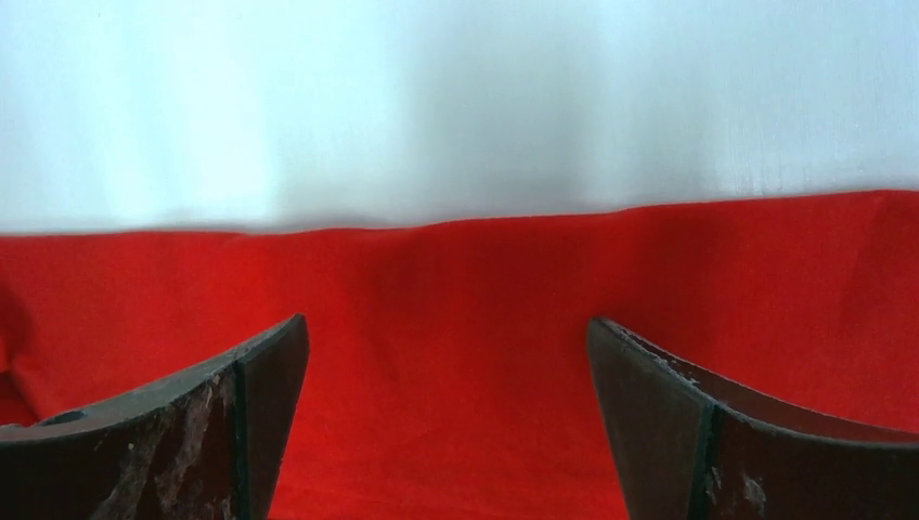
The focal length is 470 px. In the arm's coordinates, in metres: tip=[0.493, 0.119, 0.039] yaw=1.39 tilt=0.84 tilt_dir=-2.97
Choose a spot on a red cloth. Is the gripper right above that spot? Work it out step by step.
Red cloth: pixel (448, 427)
Going straight down, the gripper lands at: (461, 319)
Error right in the picture ~ -0.007 m
Error up in the picture ~ -0.041 m
Picture right, in the arm's axes = (cos(yaw), sin(yaw)) = (cos(1.39), sin(1.39)) = (0.180, 0.984)
Picture up, in the arm's axes = (-sin(yaw), cos(yaw)) = (-0.984, 0.180)
Move = error right * picture right + error up * picture up = -0.007 * (0.180, 0.984) + (-0.041) * (-0.984, 0.180) = (0.039, -0.014) m
Target = tip + move = (0.493, 0.119) + (0.039, -0.014) = (0.532, 0.105) m
Length of the move = sqrt(0.039**2 + (-0.014)**2) = 0.041 m
Lined up (within 0.02 m)? 0.041 >= 0.02, so no
